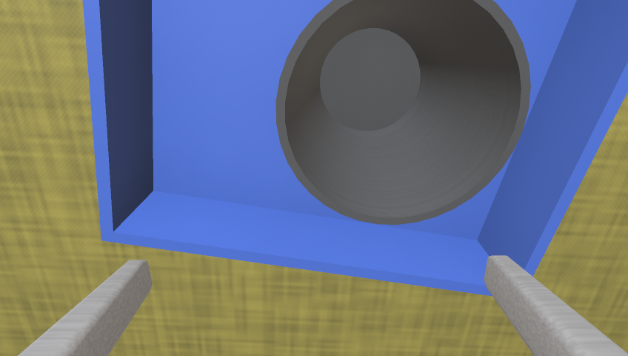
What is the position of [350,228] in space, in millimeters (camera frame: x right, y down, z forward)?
(22, 30, 215)

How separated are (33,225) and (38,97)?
86 mm

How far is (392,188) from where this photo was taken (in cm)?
14.9

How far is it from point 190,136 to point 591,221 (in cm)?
25.3

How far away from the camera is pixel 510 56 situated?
0.113 metres

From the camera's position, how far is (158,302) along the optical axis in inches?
9.99

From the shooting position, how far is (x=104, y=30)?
13.9cm

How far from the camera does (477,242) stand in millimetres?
225

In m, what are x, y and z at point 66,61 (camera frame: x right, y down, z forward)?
(-0.132, -0.062, 0.189)

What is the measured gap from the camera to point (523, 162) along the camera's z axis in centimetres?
19.5

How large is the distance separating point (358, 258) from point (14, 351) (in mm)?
283

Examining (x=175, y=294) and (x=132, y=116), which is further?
(x=175, y=294)

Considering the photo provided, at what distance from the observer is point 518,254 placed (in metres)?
0.187

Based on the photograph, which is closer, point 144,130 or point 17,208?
point 144,130

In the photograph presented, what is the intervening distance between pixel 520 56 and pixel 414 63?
0.248 ft

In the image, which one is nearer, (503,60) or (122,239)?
(503,60)

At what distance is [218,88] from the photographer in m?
0.191

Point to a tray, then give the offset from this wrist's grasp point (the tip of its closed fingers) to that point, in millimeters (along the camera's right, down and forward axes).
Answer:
(237, 180), offset (-47, -27, 101)

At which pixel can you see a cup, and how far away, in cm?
[402, 105], 19.0 cm
